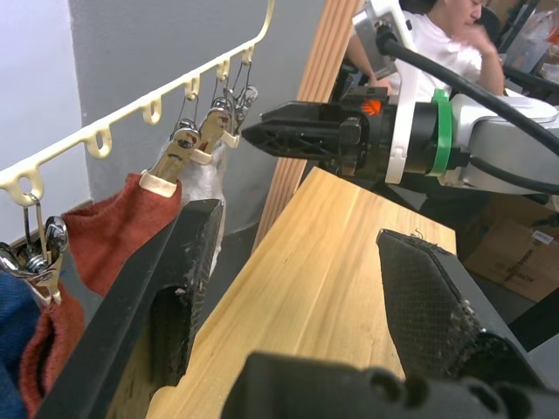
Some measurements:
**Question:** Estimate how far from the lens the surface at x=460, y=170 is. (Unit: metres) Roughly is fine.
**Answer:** ~0.22 m

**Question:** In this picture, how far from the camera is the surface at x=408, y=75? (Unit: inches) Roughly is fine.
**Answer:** ~8 in

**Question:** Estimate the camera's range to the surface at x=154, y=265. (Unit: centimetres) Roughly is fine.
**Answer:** ~7 cm

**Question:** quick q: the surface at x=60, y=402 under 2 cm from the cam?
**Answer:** nope

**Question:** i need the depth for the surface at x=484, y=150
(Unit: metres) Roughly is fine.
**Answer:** ~0.21 m

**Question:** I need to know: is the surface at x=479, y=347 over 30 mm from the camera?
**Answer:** yep

